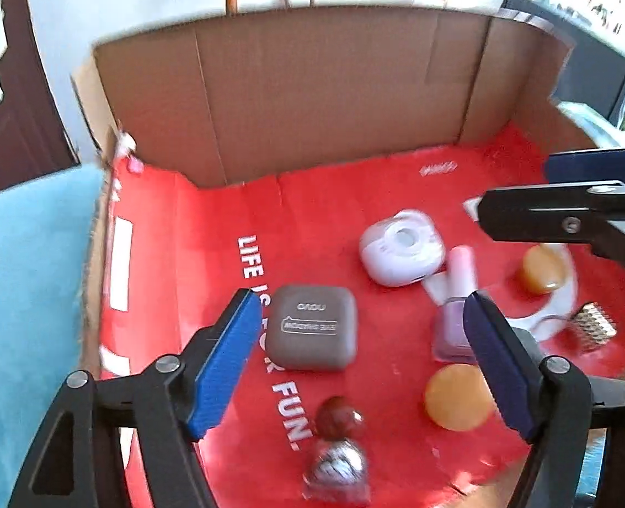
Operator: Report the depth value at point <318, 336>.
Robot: 17.9 centimetres
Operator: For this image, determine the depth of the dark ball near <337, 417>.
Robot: 15.0 centimetres
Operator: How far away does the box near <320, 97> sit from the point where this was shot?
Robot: 22.3 centimetres
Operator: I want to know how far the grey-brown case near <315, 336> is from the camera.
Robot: 17.9 centimetres
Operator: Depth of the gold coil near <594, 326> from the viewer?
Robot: 16.7 centimetres
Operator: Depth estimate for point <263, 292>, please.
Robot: 21.5 centimetres
